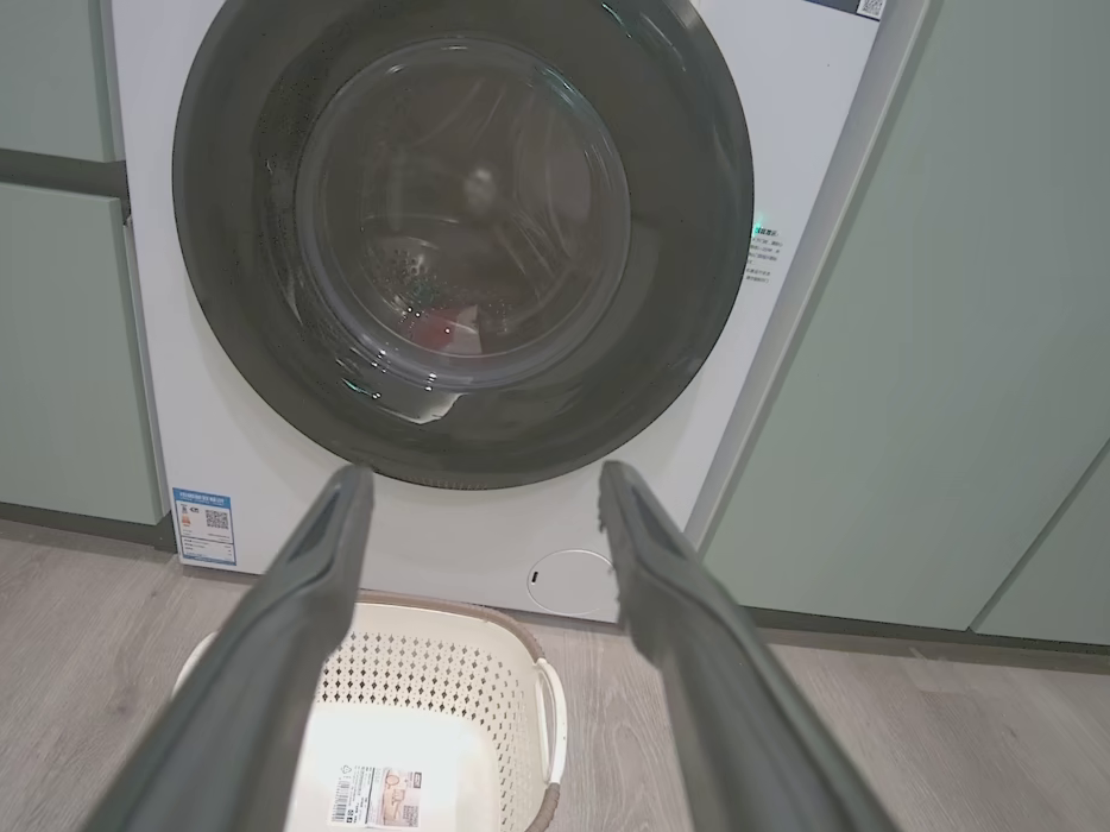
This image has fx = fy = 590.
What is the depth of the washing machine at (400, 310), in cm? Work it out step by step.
Physical size ≈ 61.9 cm
Edges: (140, 310), (771, 310)
Apparent size = 771 - 140 = 631 px
Depth = focal length × physical size / apparent size = 590 × 61.9 / 631 = 57.9 cm
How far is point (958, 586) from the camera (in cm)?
74.9
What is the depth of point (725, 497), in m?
0.681
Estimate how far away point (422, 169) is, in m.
0.530
